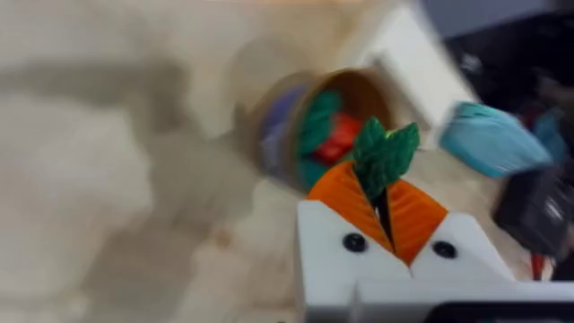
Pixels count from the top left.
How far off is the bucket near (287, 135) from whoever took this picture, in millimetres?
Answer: About 297 millimetres
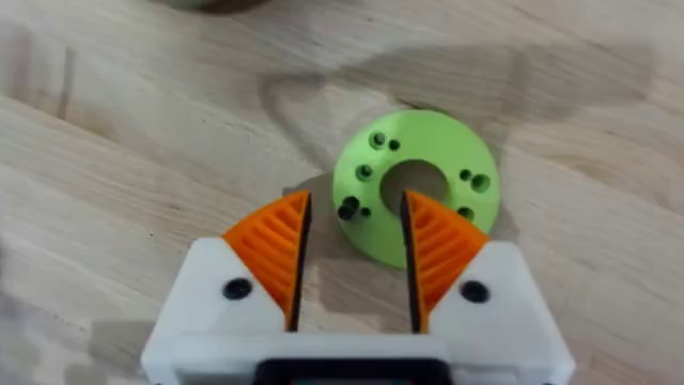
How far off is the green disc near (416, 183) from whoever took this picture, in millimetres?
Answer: About 225 millimetres
